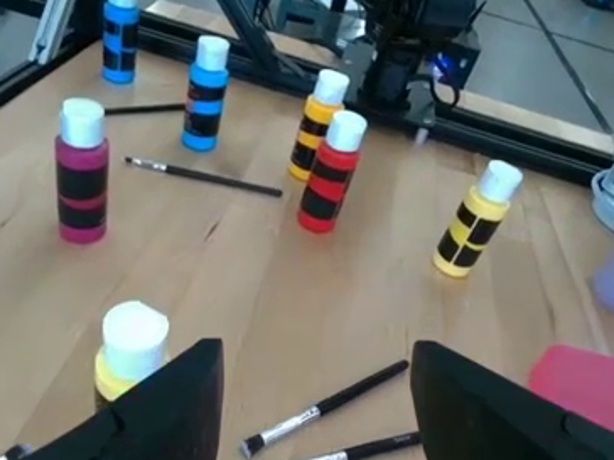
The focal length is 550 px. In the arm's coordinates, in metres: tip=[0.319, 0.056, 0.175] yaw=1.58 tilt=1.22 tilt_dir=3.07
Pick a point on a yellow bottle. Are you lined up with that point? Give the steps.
Yellow bottle: pixel (486, 204)
Where the gripper would land if lowered straight down: below the picture
Error right in the picture ≈ 0.180 m
Error up in the picture ≈ 0.277 m
Picture right, in the arm's axes = (cos(yaw), sin(yaw)) = (cos(1.58), sin(1.58)) = (-0.009, 1.000)
Picture up, in the arm's axes = (-sin(yaw), cos(yaw)) = (-1.000, -0.009)
Move = error right × picture right + error up × picture up = 0.180 × (-0.009, 1.000) + 0.277 × (-1.000, -0.009) = (-0.279, 0.178) m
New position = tip + move = (0.319, 0.056) + (-0.279, 0.178) = (0.040, 0.234) m
Length of the move = √((-0.279)² + 0.178²) = 0.331 m
Lined up (within 0.02 m)? 0.331 ≥ 0.02, so no
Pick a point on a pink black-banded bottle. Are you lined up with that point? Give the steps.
Pink black-banded bottle: pixel (81, 145)
Where the gripper would land if lowered straight down: below the picture
Error right in the picture ≈ -0.112 m
Error up in the picture ≈ 0.243 m
Picture right, in the arm's axes = (cos(yaw), sin(yaw)) = (cos(1.58), sin(1.58)) = (-0.009, 1.000)
Picture up, in the arm's axes = (-sin(yaw), cos(yaw)) = (-1.000, -0.009)
Move = error right × picture right + error up × picture up = -0.112 × (-0.009, 1.000) + 0.243 × (-1.000, -0.009) = (-0.242, -0.114) m
New position = tip + move = (0.319, 0.056) + (-0.242, -0.114) = (0.077, -0.058) m
Length of the move = √((-0.242)² + (-0.114)²) = 0.268 m
Lined up (within 0.02 m)? 0.268 ≥ 0.02, so no
